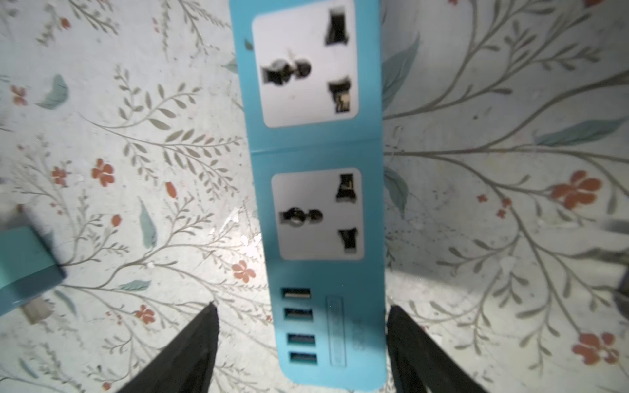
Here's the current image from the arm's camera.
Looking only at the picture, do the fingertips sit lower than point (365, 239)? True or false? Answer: True
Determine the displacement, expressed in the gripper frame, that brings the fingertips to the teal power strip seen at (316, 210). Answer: Right 0.6 cm; up 4.3 cm; forward 1.2 cm
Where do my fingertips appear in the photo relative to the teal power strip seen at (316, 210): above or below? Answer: Below
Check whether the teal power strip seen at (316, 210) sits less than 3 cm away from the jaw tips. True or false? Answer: False
